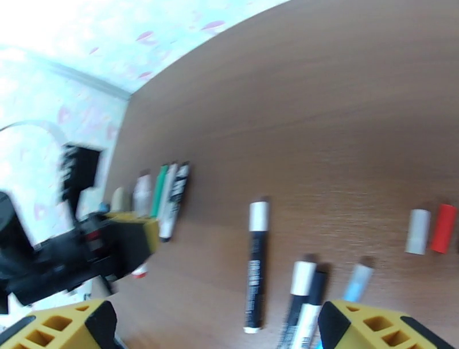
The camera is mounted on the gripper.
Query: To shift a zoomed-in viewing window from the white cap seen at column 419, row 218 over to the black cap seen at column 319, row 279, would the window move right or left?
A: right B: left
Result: B
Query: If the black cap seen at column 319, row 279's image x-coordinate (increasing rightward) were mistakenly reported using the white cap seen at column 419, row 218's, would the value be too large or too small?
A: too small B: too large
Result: B
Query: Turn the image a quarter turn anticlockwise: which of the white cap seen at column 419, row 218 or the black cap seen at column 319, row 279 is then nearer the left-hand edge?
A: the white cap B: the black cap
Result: A
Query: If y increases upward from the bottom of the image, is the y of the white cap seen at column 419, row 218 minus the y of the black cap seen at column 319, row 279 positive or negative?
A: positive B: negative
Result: A
